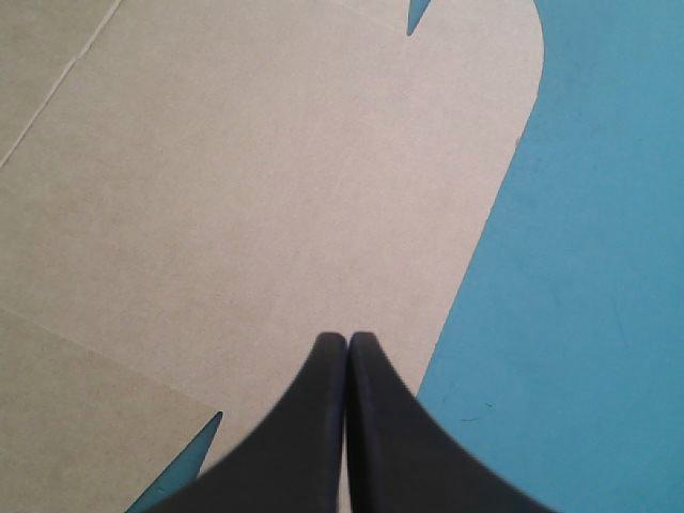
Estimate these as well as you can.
Prompt: distance camera the spot at pixel (168, 171)
In cm, please. A rough figure will do. Answer in JSON.
Response: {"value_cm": 33}

Prompt: What's the distance to the spot at pixel (252, 247) from the camera position? In cm, please. A rough figure will do. Answer in JSON.
Response: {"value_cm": 33}

Prompt: camera distance: the spot at pixel (31, 262) less than the spot at pixel (484, 145)? Answer in JSON.
Response: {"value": true}

Prompt: Determine the distance from the spot at pixel (484, 145) to the spot at pixel (273, 202). In cm, please. A rough figure will do. Answer in JSON.
Response: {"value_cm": 15}

Prompt: What is the distance between the camera and the spot at pixel (170, 271)? In cm, please. A rough figure will do. Answer in JSON.
Response: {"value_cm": 32}

Prompt: Tell me how far into the scene the spot at pixel (273, 202) sits, measured from the camera. In cm, please. A rough figure will do. Answer in JSON.
Response: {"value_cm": 33}

